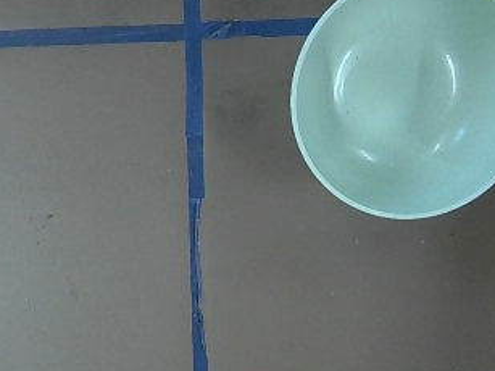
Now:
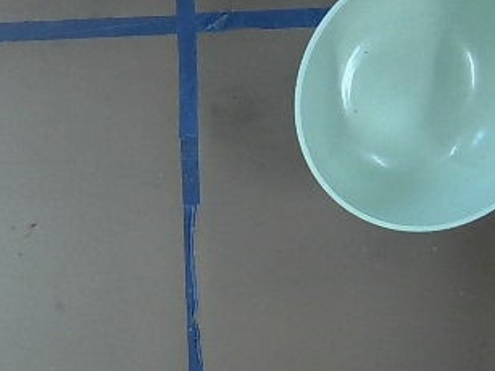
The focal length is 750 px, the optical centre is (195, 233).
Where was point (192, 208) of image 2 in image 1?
[197, 201]
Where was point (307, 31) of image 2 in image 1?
[301, 39]
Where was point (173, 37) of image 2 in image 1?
[181, 44]
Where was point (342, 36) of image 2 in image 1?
[334, 42]
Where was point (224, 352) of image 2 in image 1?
[226, 338]
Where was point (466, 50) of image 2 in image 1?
[447, 56]
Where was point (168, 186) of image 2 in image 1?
[175, 180]
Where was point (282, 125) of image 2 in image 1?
[280, 124]
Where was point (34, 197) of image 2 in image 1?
[51, 190]
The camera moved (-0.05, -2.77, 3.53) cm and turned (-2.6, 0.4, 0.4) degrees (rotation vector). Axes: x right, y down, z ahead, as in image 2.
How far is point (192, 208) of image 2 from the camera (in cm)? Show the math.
In image 1: (197, 201)
Lens distortion: small
With the camera's turn undone = (197, 201) rotated by (2.6, -0.4, -0.4) degrees = (191, 167)
Shift in y = 167 - 208 = -41 px
Pixels from centre = 167 - 233 = -66 px
Depth = (focal length × move down - pixels from centre × move ahead) / shift = (750 × (-2.77) - (-66) × 3.53) / (-41) = (-2077.5 - (-232.98)) / (-41) = -1844.52 / (-41) = 45.0 cm
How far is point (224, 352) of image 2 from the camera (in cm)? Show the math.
In image 1: (226, 338)
Lens distortion: small
With the camera's turn undone = (226, 338) rotated by (2.6, -0.4, -0.4) degrees = (221, 303)
Shift in y = 303 - 352 = -49 px
Pixels from centre = 303 - 233 = 70 px
Depth = (focal length × move down - pixels from centre × move ahead) / shift = (750 × (-2.77) - 70 × 3.53) / (-49) = (-2077.5 - 247.1) / (-49) = -2324.6 / (-49) = 47.4 cm
